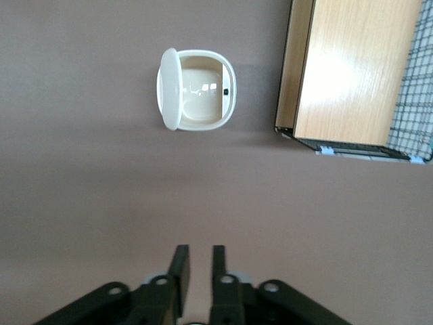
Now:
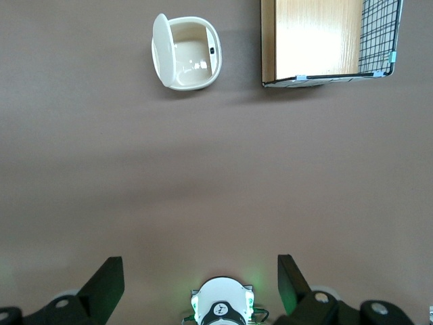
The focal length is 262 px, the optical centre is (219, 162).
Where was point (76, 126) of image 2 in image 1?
[61, 142]
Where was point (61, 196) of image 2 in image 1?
[34, 215]
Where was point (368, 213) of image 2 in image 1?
[367, 278]
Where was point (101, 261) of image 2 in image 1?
[68, 290]
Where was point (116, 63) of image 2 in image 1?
[115, 80]
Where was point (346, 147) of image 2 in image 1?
[354, 207]
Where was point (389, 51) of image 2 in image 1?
[431, 136]
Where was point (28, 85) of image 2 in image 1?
[12, 90]
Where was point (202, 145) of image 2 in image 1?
[199, 182]
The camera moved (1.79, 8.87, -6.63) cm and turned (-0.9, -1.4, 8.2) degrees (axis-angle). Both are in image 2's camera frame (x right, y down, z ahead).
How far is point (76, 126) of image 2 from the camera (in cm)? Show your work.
Same point in image 1: (61, 142)
Lens distortion: small
With the camera's turn undone = (61, 142) rotated by (0.9, 1.4, -8.2) degrees = (68, 160)
Parallax in y = 160 − 126 = 34 px
Pixels from centre = 160 − 162 = -2 px
Depth = (focal length × move down − pixels from centre × move ahead) / parallax = (262 × 8.87 − (-2) × (-6.63)) / 34 = (2323.94 − 13.26) / 34 = 2310.68 / 34 = 68.0 cm
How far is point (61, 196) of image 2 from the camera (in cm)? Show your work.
Same point in image 1: (34, 215)
Lens distortion: small
With the camera's turn undone = (34, 215) rotated by (0.9, 1.4, -8.2) degrees = (53, 235)
Parallax in y = 235 − 196 = 39 px
Pixels from centre = 235 − 162 = 73 px
Depth = (focal length × move down − pixels from centre × move ahead) / parallax = (262 × 8.87 − 73 × (-6.63)) / 39 = (2323.94 − (-483.99)) / 39 = 2807.93 / 39 = 72.0 cm
